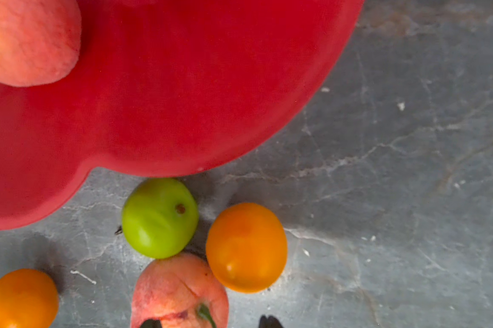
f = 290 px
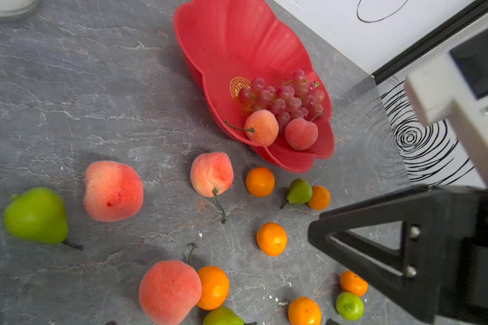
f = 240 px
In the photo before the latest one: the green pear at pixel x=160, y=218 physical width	29 millimeters.
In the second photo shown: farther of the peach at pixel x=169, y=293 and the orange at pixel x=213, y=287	The orange.
